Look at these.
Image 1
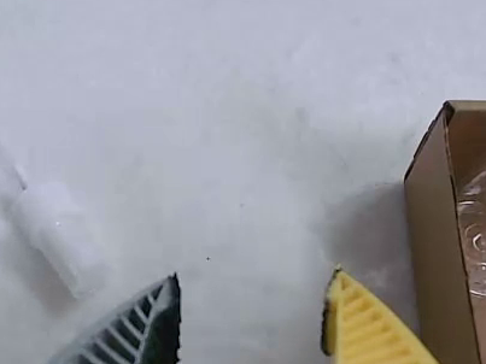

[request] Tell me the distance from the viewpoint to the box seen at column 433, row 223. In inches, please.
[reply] 7.0 in
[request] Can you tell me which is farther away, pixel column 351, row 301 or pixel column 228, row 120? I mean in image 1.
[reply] Pixel column 228, row 120
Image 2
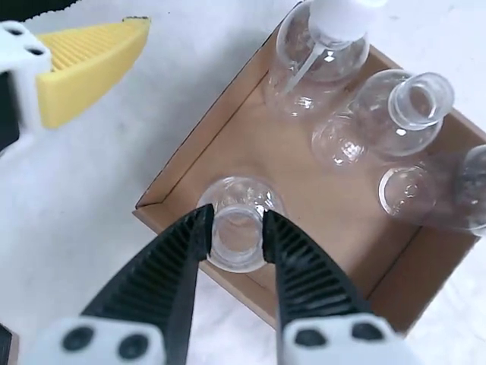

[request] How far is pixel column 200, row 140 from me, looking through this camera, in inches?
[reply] 8.3 in
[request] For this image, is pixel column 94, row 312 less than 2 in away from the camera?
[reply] No
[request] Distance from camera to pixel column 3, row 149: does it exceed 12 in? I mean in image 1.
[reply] No
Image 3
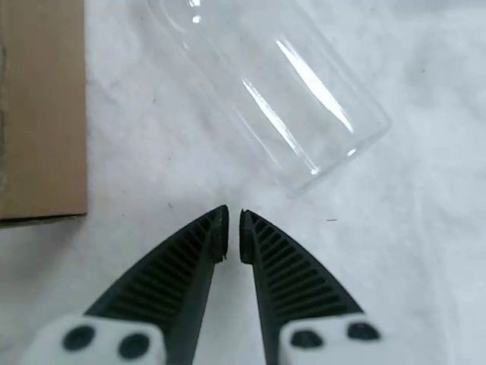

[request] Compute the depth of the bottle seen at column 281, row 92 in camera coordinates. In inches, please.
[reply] 6.1 in
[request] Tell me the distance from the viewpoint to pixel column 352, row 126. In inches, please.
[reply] 6.2 in
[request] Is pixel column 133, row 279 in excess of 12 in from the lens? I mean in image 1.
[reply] No
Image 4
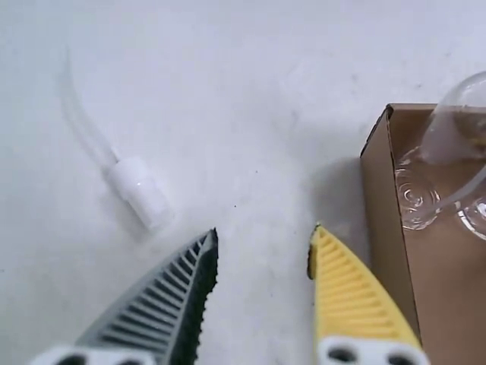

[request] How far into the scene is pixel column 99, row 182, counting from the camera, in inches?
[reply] 8.0 in
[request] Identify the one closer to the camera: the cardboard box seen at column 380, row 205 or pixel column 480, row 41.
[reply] The cardboard box seen at column 380, row 205
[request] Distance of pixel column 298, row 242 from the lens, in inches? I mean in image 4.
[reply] 7.7 in
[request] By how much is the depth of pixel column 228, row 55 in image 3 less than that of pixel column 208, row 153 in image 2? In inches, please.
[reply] 3.1 in
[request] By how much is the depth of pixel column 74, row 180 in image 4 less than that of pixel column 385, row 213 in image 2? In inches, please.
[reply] 1.4 in
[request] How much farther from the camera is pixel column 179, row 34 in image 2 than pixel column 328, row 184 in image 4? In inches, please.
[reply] 1.9 in
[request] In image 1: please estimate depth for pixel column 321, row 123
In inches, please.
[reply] 8.8 in
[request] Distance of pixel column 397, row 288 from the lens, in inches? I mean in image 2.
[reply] 8.4 in
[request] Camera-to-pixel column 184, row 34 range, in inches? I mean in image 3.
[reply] 6.2 in
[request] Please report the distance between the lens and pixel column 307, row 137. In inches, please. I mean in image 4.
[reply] 8.6 in
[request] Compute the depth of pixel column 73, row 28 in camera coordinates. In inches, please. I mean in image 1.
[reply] 9.2 in
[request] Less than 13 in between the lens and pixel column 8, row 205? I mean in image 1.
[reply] Yes
